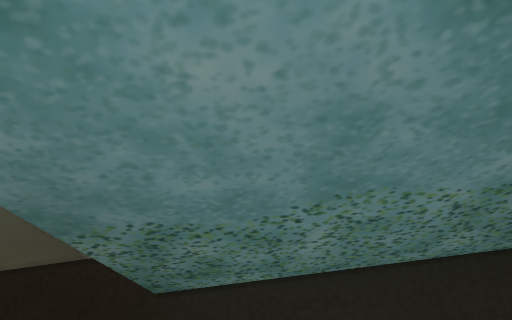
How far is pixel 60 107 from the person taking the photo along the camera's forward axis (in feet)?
4.28

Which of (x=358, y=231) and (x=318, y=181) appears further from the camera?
(x=358, y=231)

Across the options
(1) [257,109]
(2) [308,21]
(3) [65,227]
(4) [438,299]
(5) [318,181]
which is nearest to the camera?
(2) [308,21]

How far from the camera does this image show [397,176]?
1909 millimetres

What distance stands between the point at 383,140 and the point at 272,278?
76.60 inches

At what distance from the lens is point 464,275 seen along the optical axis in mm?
3046

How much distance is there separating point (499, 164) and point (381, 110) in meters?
0.81

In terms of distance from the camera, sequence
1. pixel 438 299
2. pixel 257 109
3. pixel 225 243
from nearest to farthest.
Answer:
pixel 257 109, pixel 225 243, pixel 438 299

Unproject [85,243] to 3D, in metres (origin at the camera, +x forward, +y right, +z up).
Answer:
(2.307, -0.927, -0.454)

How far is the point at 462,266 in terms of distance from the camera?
3.08m

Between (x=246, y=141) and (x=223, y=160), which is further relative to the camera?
(x=223, y=160)

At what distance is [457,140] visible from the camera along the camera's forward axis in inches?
65.96

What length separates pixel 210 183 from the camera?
5.969ft

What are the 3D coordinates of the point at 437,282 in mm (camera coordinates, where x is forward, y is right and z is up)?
(3054, 1307, -882)

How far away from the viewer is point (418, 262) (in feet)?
10.31

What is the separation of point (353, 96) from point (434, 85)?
0.26 m

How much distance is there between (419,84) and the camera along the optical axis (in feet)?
4.43

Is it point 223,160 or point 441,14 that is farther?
point 223,160

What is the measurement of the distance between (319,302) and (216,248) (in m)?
1.05

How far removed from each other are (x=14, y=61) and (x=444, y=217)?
7.298 ft

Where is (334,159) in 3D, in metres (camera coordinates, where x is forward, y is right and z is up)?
(1.726, 0.319, 0.002)

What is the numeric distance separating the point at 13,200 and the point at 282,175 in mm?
1150

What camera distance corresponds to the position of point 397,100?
1.41 meters
